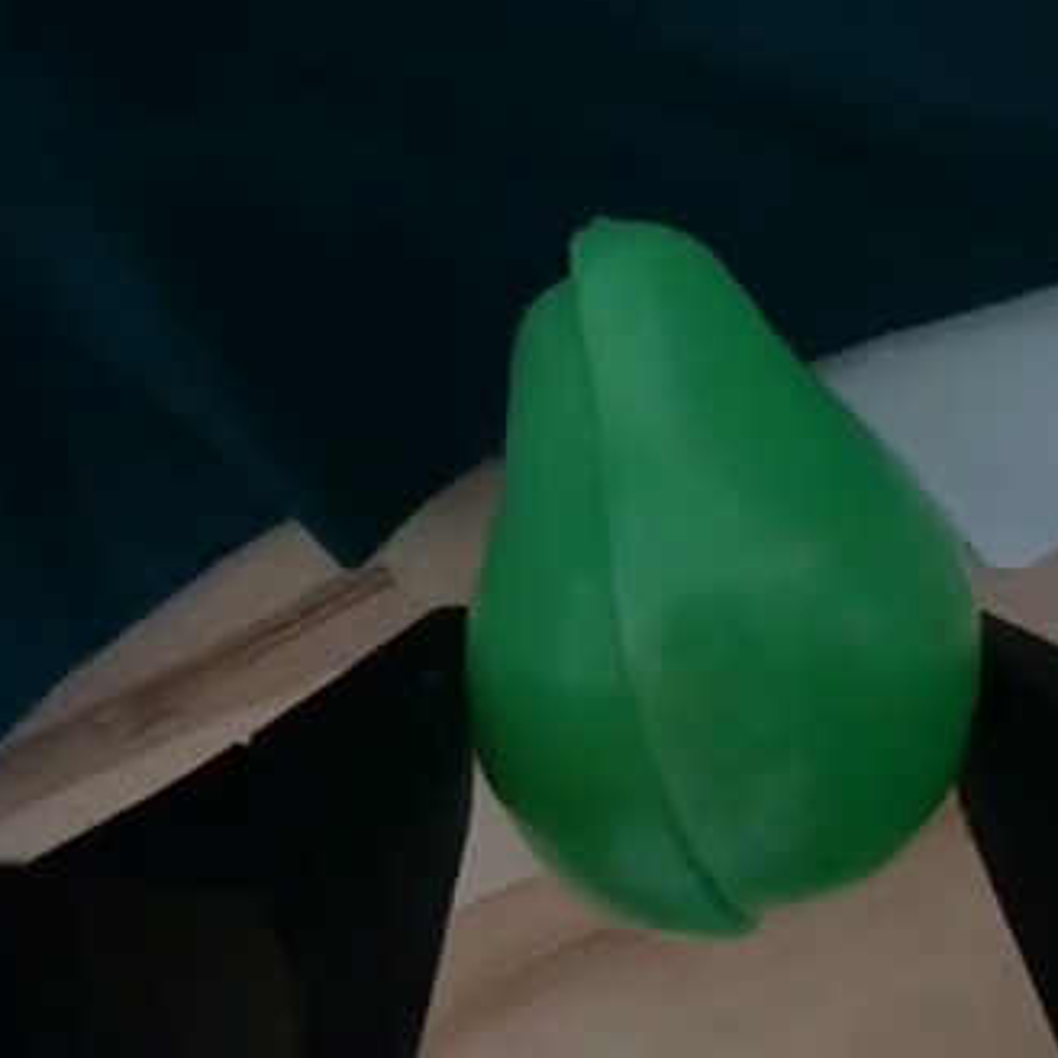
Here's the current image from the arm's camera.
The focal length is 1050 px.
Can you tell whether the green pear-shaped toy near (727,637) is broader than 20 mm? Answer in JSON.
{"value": true}
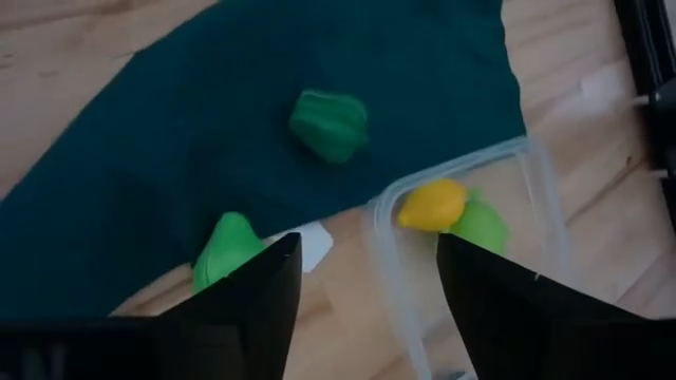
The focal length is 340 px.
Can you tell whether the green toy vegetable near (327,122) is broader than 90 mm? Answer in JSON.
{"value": false}
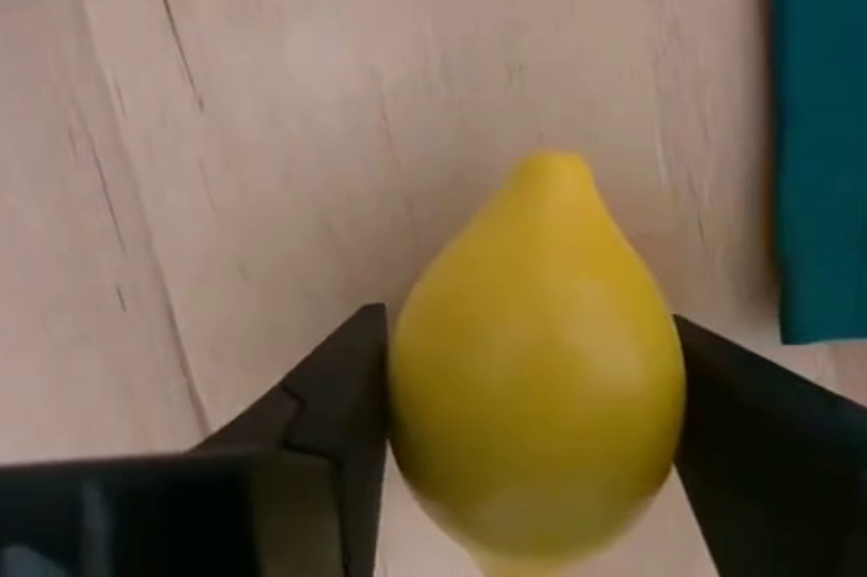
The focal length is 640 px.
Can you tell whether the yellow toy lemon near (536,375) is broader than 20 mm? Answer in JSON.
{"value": true}
